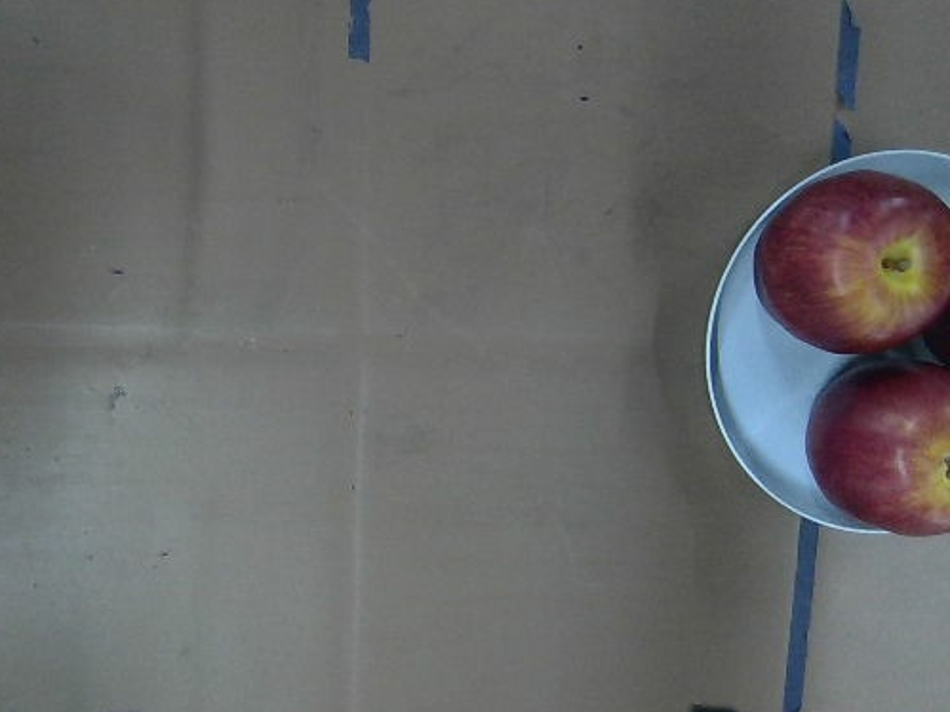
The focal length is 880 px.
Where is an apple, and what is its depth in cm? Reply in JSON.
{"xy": [855, 256], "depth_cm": 36.4}
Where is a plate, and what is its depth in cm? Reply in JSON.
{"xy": [766, 375], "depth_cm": 43.3}
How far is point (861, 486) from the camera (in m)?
0.39
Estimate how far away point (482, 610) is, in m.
0.45
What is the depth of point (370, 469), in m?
0.44
